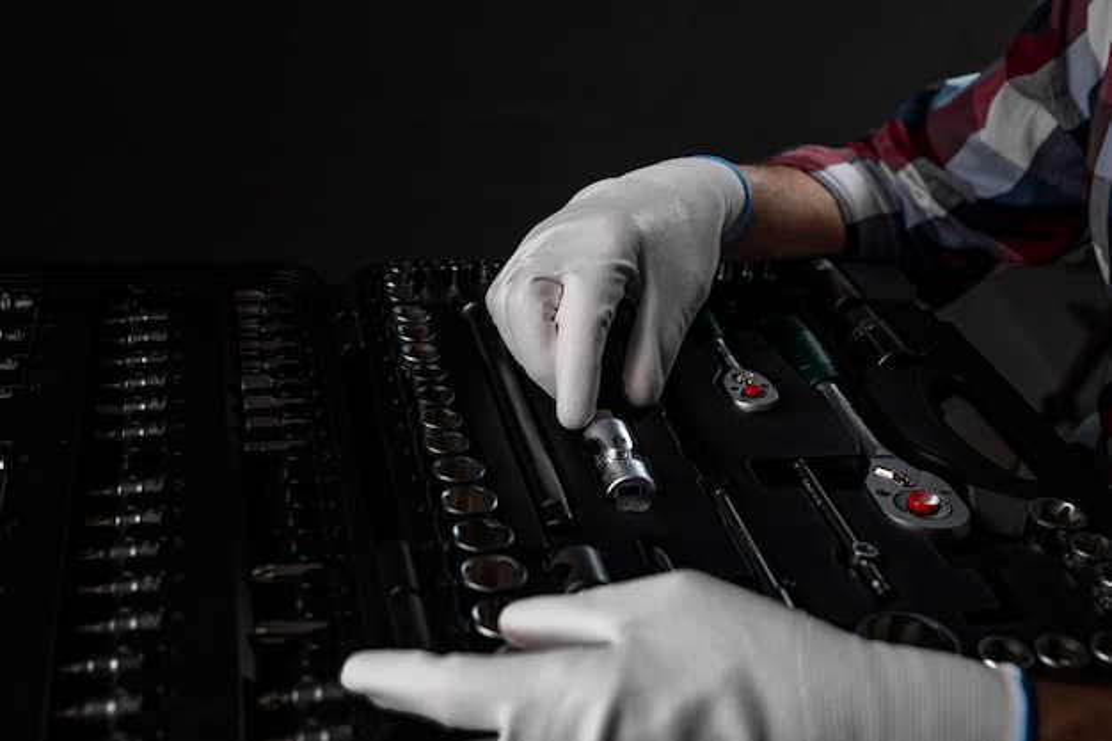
the white work glove @ (611,267) measured width = 10 cm
the metal tool @ (883,464) observed depth = 108 cm
